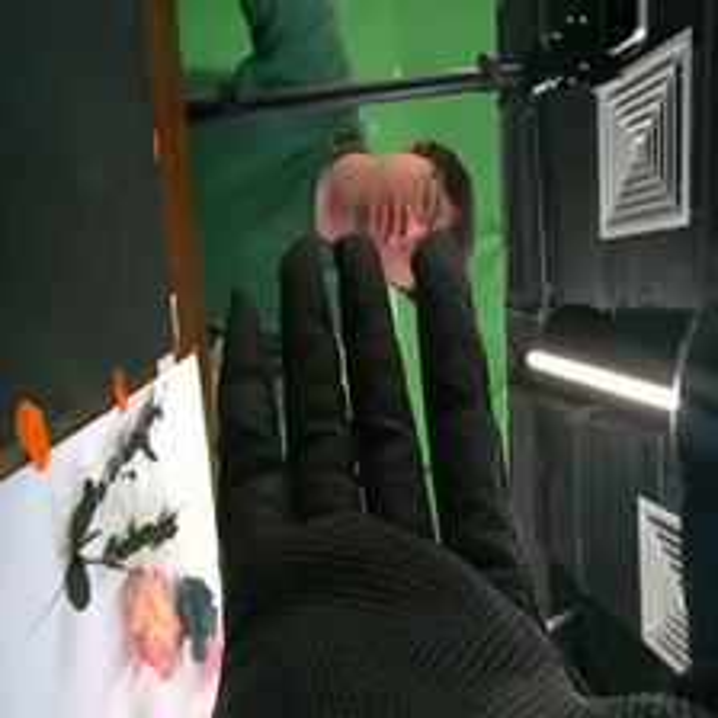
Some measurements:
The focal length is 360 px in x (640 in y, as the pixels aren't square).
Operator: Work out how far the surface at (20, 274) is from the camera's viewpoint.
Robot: 17.4 cm
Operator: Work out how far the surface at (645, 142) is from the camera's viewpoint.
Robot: 192.7 cm
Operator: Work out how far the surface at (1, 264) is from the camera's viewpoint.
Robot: 16.4 cm
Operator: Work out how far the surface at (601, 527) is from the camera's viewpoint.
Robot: 257.7 cm
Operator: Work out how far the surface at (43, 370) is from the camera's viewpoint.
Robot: 18.3 cm
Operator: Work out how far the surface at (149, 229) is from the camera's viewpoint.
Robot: 32.9 cm
